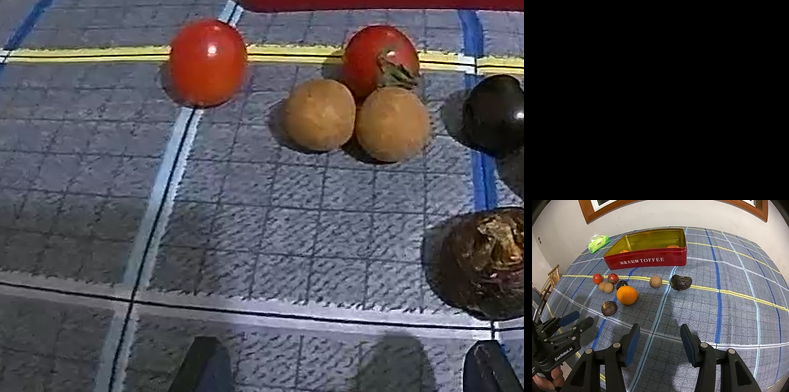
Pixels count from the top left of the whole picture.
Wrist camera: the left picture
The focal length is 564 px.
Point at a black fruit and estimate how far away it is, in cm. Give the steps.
Location: (500, 114)
Edge pixels: (472, 88), (515, 153)
Size in pixels = √((515 − 472)² + (153 − 88)²) = 78 px
Actual size ≈ 2.6 cm
Distance from the camera = focal length × actual size / size in pixels = 564 × 2.6 / 78 = 18.8 cm
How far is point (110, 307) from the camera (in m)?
0.153
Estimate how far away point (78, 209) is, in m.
0.173
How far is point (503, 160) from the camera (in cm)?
18.8
